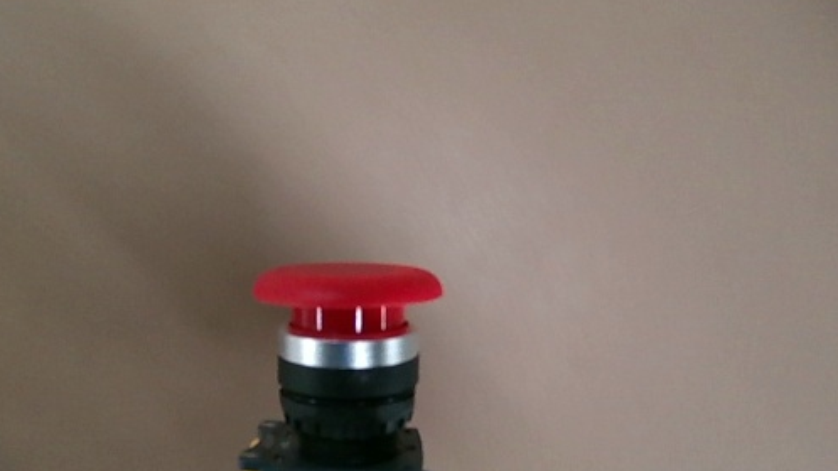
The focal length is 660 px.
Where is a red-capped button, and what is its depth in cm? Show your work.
Pixel: (338, 299)
Endpoints: (262, 301), (425, 301)
Size in pixels = 425 − 262 = 163 px
Real size ≈ 3.3 cm
Distance = focal length × real size / size in pixels = 660 × 3.3 / 163 = 13.4 cm
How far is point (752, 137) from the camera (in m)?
0.330
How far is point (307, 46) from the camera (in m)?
0.318
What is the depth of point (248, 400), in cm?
33.5
